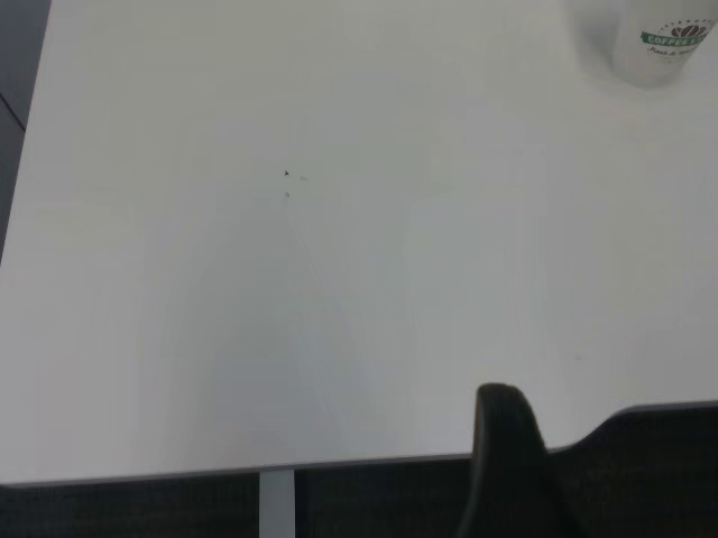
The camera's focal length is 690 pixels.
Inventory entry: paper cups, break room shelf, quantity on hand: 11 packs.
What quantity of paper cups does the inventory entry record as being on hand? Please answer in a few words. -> 11 packs
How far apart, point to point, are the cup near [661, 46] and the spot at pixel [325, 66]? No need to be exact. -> 282 mm
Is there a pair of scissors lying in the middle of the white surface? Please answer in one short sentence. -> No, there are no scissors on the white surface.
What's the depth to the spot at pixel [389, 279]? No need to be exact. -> 521 mm
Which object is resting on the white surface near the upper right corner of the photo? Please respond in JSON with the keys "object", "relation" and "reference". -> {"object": "cup", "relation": "on", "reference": "white surface"}
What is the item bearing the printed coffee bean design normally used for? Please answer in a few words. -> Holding hot drinks
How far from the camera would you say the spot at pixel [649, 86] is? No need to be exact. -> 606 mm
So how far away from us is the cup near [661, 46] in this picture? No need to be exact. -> 569 mm
